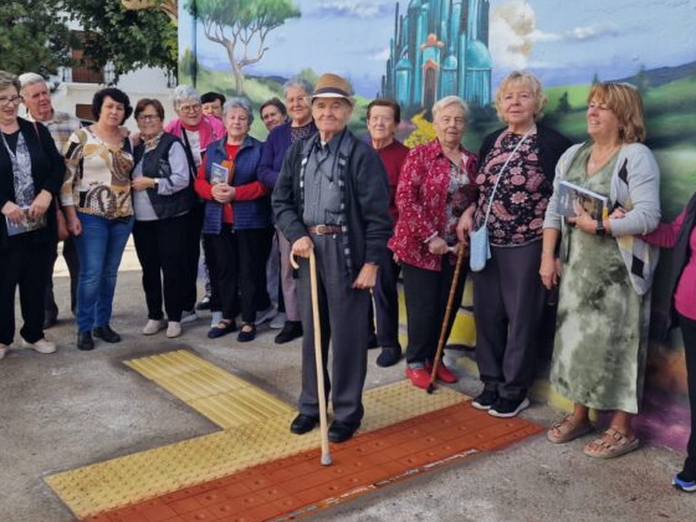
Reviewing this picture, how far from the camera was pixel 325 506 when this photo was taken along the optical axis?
352cm

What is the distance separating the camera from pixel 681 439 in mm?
4086

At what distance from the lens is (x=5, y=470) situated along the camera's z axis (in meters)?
3.86

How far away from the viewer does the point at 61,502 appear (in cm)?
356

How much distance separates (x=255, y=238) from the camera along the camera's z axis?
6114 millimetres

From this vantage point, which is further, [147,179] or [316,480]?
[147,179]

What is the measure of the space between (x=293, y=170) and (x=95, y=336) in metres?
2.77

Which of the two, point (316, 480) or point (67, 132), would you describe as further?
point (67, 132)

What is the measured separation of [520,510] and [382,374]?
199 centimetres

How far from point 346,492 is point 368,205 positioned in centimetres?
148

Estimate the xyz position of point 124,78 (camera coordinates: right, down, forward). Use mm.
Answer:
(-8377, -6845, 28253)

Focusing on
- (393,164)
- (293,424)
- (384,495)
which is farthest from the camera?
(393,164)

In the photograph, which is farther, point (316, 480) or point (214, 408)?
point (214, 408)

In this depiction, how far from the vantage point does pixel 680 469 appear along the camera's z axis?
3924mm

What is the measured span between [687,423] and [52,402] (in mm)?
3705

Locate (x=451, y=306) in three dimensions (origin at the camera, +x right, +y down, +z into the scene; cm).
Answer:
(70, 30, 515)

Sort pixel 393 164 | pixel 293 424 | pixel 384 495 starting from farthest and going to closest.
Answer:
pixel 393 164 → pixel 293 424 → pixel 384 495

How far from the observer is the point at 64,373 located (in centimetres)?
528

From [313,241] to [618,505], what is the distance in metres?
2.01

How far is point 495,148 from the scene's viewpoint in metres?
4.55

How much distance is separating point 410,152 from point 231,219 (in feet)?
5.46

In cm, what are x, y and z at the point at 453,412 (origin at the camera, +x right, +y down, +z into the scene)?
(64, 92, 469)

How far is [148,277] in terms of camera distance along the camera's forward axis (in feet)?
20.4
